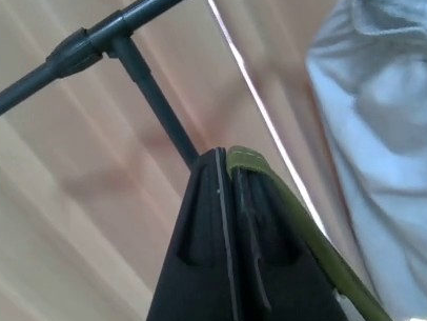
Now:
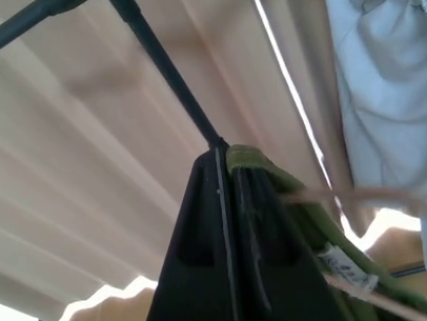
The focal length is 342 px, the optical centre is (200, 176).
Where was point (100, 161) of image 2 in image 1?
[90, 280]
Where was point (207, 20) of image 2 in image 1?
[208, 113]
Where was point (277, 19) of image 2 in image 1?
[275, 111]
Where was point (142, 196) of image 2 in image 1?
out of view
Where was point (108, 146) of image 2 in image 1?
[101, 260]
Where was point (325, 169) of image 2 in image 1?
hidden
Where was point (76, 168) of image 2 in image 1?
[60, 292]
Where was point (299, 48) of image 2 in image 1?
[299, 140]
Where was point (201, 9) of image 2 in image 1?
[202, 102]
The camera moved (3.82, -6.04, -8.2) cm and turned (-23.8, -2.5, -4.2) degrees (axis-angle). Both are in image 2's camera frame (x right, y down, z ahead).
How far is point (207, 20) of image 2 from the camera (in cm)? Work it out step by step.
In image 1: (208, 113)
Lens distortion: small
Without the rotation = (208, 113) rotated by (23.8, 2.5, 4.2) degrees = (238, -55)
Shift in y = -55 − 20 = -75 px
Pixels from centre = -55 − 176 = -231 px
Depth = (focal length × move down − pixels from centre × move ahead) ÷ shift = (342 × (-6.04) − (-231) × (-8.2)) ÷ (-75) = (-2065.68 − 1894.2) ÷ (-75) = -3959.88 ÷ (-75) = 52.8 cm
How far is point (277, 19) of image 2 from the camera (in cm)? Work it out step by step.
In image 1: (275, 111)
Lens distortion: small
Without the rotation = (275, 111) rotated by (23.8, 2.5, 4.2) degrees = (318, -53)
Shift in y = -53 − 19 = -72 px
Pixels from centre = -53 − 176 = -229 px
Depth = (focal length × move down − pixels from centre × move ahead) ÷ shift = (342 × (-6.04) − (-229) × (-8.2)) ÷ (-72) = (-2065.68 − 1877.8) ÷ (-72) = -3943.48 ÷ (-72) = 54.8 cm
